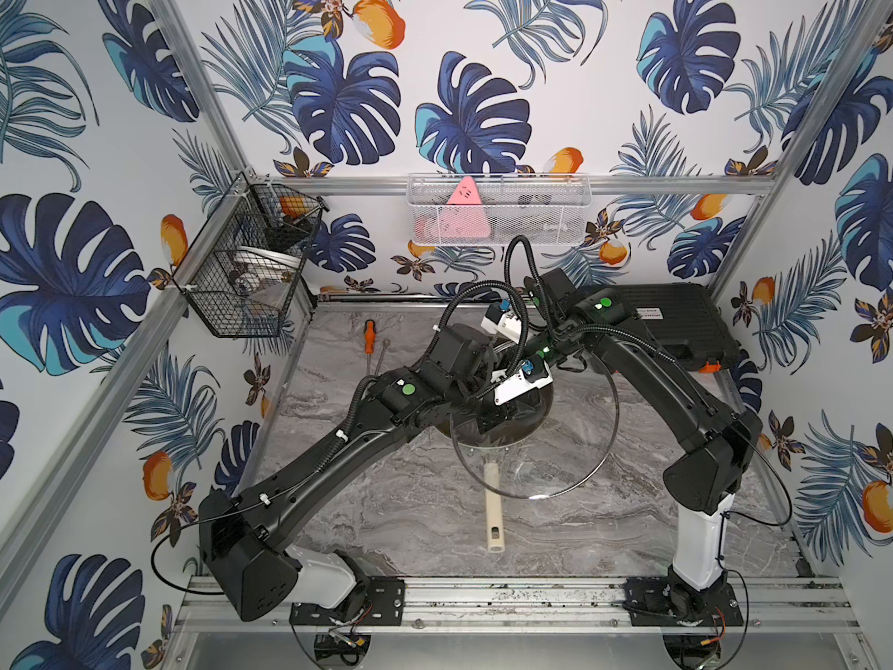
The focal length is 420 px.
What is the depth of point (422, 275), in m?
1.212
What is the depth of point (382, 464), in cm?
93.5
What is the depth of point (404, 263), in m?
1.164
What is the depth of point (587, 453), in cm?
95.4
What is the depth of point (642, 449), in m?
0.958
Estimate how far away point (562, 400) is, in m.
1.041
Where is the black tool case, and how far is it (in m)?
(685, 312), 1.134 m
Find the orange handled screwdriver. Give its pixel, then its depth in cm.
(370, 335), 115.0 cm
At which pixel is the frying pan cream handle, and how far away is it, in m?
(491, 473), 0.833 m
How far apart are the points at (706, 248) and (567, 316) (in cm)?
75.8
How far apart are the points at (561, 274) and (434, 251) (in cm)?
56.9
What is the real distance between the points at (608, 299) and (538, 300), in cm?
11.1
